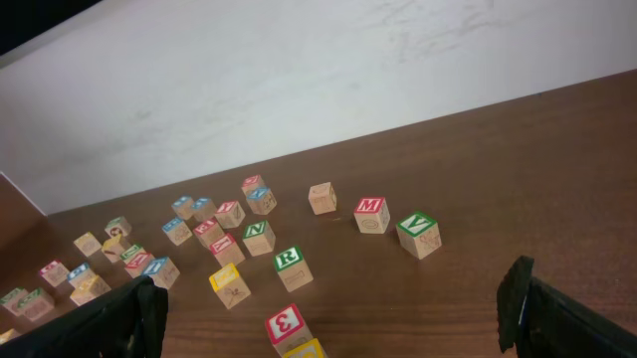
Question: If you read the photo like a line of English text, does the cube at pixel (419, 234) come after or before the middle? Answer in JSON.
Answer: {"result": "after"}

Question: If I drag the block at pixel (231, 288) straight away from the cube at pixel (419, 234), which way does it move in the image, left or right? Answer in JSON.
Answer: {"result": "left"}

